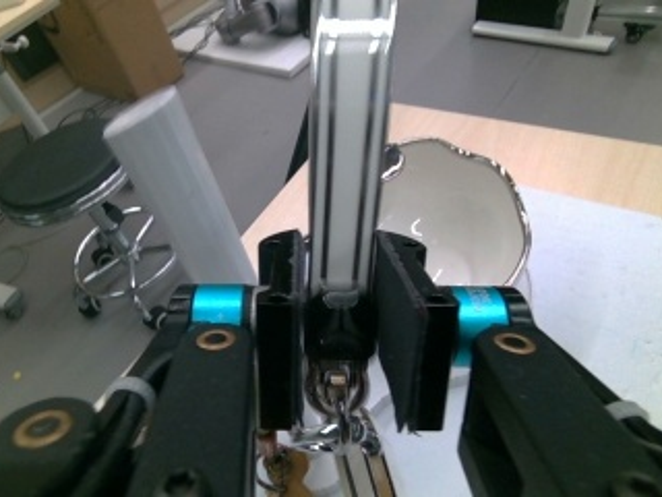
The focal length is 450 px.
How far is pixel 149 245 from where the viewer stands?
4.068 ft

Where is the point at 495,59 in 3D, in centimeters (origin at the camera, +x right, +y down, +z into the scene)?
(61.3, -71.1, 173.1)

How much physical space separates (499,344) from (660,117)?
5.485 feet

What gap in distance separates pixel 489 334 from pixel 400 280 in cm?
1.8

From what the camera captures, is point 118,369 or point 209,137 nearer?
point 118,369

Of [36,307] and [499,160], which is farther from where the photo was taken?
[36,307]

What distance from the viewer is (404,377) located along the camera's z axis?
0.083 metres

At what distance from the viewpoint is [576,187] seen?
43.8 cm

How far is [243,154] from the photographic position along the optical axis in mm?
1586

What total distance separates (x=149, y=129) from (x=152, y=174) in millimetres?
11

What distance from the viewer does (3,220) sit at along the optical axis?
155.8 cm

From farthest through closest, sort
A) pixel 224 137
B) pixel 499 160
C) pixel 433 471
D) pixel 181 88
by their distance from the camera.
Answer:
pixel 181 88, pixel 224 137, pixel 499 160, pixel 433 471

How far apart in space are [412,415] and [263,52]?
2.182 meters

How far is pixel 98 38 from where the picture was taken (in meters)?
1.717

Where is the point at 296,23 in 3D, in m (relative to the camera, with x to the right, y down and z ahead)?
(-0.159, -1.033, 2.052)

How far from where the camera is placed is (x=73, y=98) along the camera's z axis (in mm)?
2102

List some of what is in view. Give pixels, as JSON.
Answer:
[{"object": "short chain", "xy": [338, 408]}]

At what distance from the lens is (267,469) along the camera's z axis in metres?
0.261
